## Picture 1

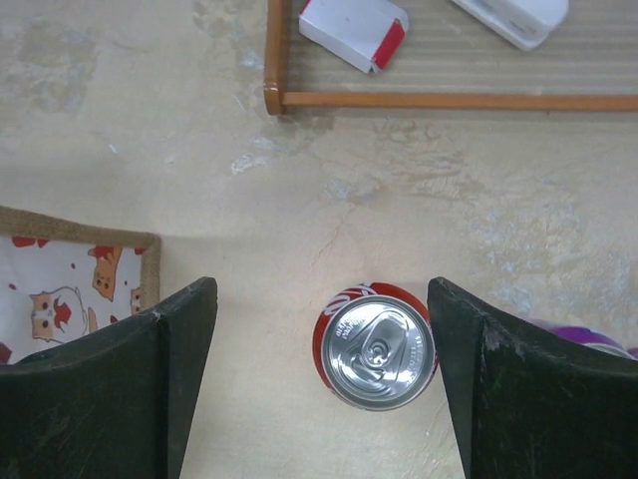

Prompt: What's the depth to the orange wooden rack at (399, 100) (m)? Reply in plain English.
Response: Depth: 0.29 m.

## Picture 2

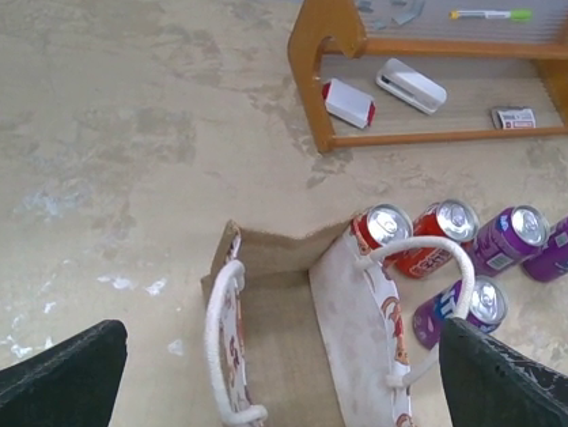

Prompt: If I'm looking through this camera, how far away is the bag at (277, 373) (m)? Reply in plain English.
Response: Maybe 0.57 m.

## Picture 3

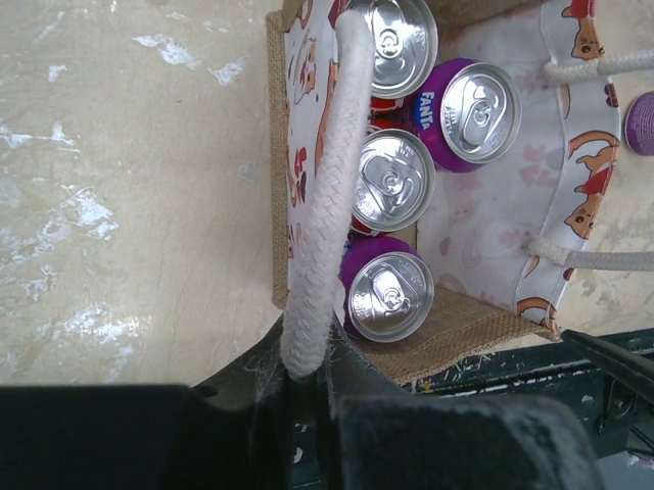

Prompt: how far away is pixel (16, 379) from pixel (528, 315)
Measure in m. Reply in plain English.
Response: I get 0.34 m.

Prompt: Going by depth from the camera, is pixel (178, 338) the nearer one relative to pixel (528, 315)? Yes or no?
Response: No.

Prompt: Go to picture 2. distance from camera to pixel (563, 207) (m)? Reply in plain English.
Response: Looks like 0.81 m.

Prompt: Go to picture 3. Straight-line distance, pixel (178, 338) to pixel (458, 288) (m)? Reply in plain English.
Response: Just about 0.22 m.

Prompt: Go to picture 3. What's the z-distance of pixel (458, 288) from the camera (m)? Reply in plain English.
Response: Looks like 0.29 m.

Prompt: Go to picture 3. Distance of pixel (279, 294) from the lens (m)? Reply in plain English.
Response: Close to 0.32 m.

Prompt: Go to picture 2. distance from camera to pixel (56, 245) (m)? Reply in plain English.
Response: Its depth is about 0.57 m.

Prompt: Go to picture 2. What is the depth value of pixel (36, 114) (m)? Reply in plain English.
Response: The camera is 0.64 m from pixel (36, 114).

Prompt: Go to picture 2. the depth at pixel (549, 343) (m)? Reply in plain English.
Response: Depth: 0.68 m.

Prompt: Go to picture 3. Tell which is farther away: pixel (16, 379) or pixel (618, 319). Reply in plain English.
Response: The more distant is pixel (618, 319).

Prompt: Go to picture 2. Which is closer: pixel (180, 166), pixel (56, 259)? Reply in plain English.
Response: Pixel (56, 259) is closest.

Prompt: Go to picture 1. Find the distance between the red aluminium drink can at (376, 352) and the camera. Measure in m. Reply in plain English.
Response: The red aluminium drink can at (376, 352) sits about 0.19 m away.

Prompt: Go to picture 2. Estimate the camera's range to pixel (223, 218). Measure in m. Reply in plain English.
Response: That's 0.64 m.

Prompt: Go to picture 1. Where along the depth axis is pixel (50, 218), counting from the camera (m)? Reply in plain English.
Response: Looks like 0.21 m.

